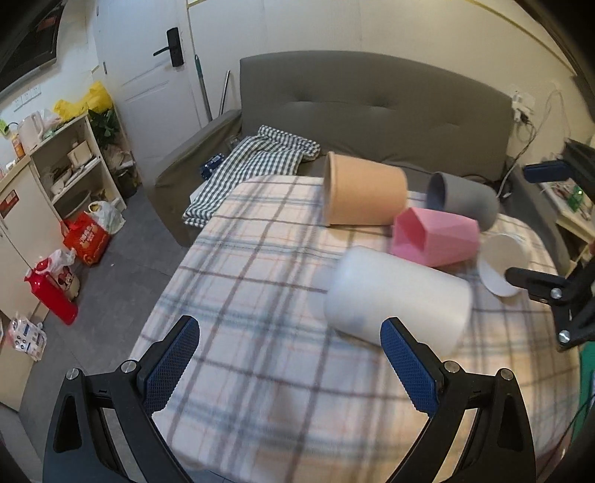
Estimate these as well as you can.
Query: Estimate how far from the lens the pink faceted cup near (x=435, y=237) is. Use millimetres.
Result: 179mm
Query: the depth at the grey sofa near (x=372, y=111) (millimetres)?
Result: 691mm
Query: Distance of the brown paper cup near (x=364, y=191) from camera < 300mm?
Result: yes
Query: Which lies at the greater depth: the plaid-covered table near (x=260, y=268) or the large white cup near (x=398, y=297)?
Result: the plaid-covered table
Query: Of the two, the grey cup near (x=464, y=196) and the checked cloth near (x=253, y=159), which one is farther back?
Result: the checked cloth
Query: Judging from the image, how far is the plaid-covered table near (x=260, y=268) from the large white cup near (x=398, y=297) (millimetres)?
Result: 145mm
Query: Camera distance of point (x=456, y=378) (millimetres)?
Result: 56mm
